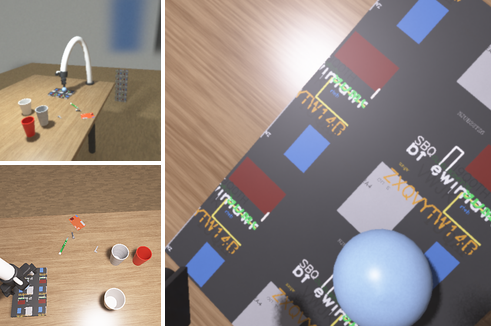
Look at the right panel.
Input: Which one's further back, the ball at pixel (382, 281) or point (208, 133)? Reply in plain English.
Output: Of the ball at pixel (382, 281) and point (208, 133), the one farther from the camera is point (208, 133).
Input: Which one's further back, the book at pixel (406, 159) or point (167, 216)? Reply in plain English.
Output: Of the book at pixel (406, 159) and point (167, 216), the one farther from the camera is point (167, 216).
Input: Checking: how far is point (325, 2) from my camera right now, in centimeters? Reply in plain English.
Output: The depth of point (325, 2) is 18.3 centimeters.
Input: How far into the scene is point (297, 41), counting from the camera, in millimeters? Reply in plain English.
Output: Looking through the camera, point (297, 41) is about 186 millimeters away.
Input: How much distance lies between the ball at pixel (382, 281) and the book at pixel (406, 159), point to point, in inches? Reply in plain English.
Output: A straight line from the ball at pixel (382, 281) to the book at pixel (406, 159) would be 2.5 inches long.
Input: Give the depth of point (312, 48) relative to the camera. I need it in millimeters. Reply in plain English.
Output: Point (312, 48) sits 184 millimeters from the camera.
